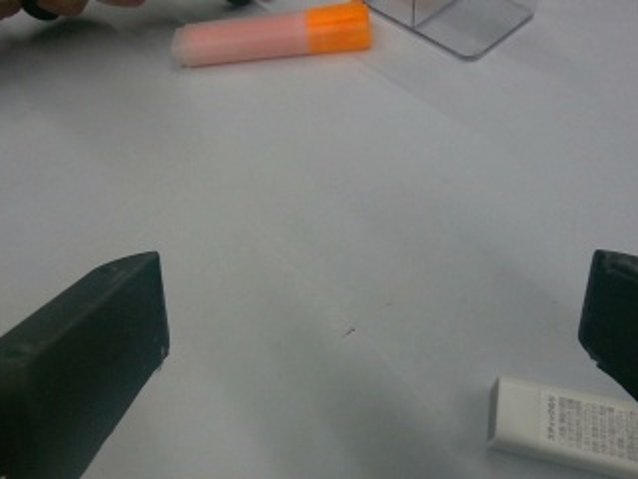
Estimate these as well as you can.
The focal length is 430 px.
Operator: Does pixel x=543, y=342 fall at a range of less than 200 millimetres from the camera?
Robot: Yes.
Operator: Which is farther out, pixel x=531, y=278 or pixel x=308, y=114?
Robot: Pixel x=308, y=114.
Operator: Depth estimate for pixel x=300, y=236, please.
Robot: 191 millimetres.
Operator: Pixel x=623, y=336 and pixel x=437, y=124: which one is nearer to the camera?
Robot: Pixel x=623, y=336.
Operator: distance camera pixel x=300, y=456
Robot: 147 millimetres.
